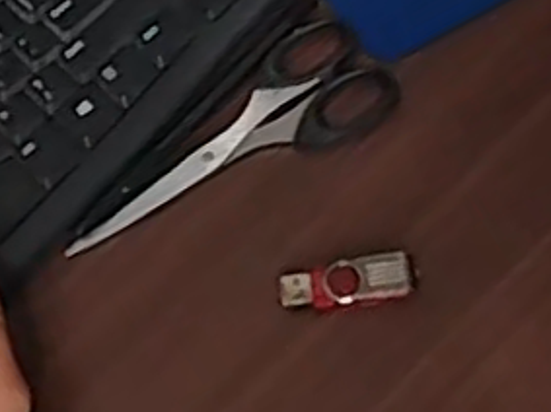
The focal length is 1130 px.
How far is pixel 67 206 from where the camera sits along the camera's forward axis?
480 millimetres

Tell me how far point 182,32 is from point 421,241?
143 mm

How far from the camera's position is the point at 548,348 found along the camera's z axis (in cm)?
43.2

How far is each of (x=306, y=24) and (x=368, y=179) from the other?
83 millimetres

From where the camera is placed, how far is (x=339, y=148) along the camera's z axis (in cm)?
48.5

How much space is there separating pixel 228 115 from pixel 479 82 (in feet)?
0.362

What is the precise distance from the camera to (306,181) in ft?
1.572

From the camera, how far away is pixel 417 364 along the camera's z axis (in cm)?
44.1

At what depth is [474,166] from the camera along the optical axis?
462 mm

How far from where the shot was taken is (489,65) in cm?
48.6

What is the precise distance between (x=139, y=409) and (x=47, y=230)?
8.5 cm

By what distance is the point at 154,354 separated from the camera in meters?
0.462

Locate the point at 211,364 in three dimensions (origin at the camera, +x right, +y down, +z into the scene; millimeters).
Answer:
(-26, 64, 458)

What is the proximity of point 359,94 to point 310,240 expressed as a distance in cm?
7.3

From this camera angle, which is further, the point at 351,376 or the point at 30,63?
the point at 30,63

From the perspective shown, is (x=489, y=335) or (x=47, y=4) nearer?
(x=489, y=335)

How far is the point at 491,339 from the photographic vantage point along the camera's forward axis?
0.437 meters

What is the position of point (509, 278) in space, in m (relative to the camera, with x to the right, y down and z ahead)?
(0.092, 0.029, 0.440)

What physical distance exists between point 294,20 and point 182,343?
15.4 cm

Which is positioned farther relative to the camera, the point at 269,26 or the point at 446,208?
the point at 269,26

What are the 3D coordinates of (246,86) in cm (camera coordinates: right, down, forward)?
(-1.3, -5.3, 50.0)
